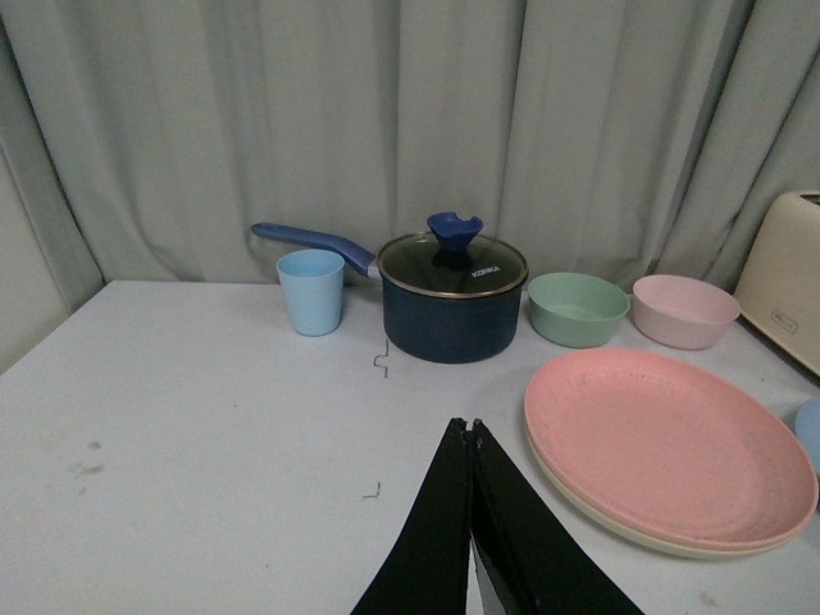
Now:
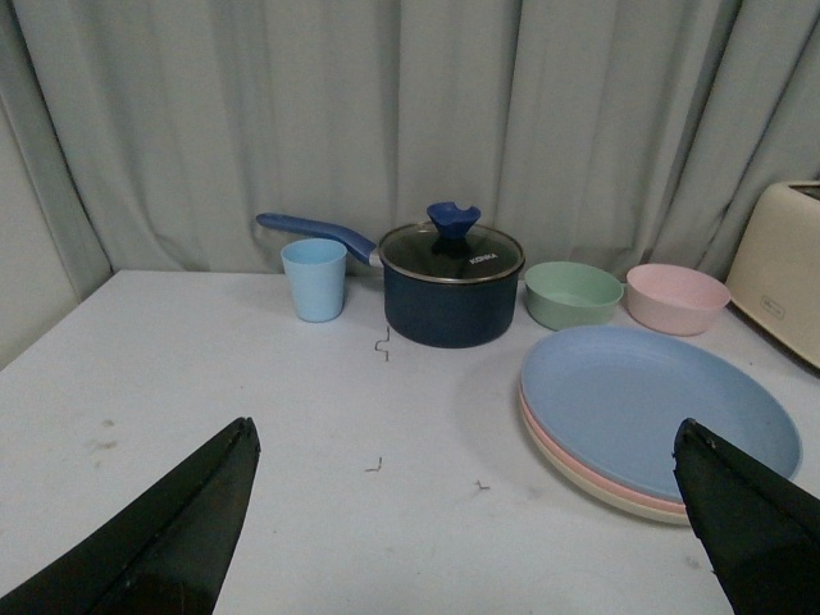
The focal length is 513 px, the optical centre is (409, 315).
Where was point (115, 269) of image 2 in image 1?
[107, 280]
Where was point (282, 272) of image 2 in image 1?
[278, 283]
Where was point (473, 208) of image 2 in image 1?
[475, 218]
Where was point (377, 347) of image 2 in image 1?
[376, 363]
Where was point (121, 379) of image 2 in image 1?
[109, 397]
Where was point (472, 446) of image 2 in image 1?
hidden
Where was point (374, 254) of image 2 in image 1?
[373, 265]
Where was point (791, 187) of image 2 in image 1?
[802, 197]
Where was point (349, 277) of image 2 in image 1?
[346, 288]
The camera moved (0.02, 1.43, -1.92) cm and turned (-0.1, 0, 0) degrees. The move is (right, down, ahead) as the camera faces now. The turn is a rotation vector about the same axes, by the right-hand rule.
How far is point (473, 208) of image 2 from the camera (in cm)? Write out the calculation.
In image 1: (475, 218)
Lens distortion: small
Corrected for the turn = (475, 218) rotated by (0.1, 0, 0) degrees = (475, 217)
Parallax in y = 217 − 208 = 9 px, too small to triangulate
Depth by eye ≈ 58.3 cm
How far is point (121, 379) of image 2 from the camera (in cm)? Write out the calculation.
In image 1: (109, 397)
Lens distortion: small
Corrected for the turn = (109, 397) rotated by (0.1, 0, 0) degrees = (109, 396)
Parallax in y = 396 − 379 = 17 px
Pixels from centre = 396 − 315 = 81 px
Depth = (focal length × move down − pixels from centre × move ahead) / parallax = (513 × 1.43 − 81 × (-1.92)) / 17 = (733.59 − (-155.52)) / 17 = 889.11 / 17 = 52.3 cm
